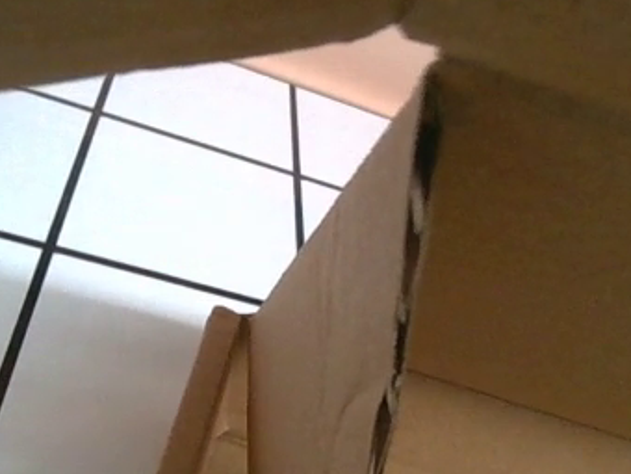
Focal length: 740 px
How much distance lies between point (65, 242) and point (149, 103), point to point (centimeters)? Number only.
12.0

How far is point (149, 103) from me, looking through this camera (centimeters)? Number only.
37.1

Point (4, 237): more than 15 centimetres from the lens or not? Yes or no?
Yes.

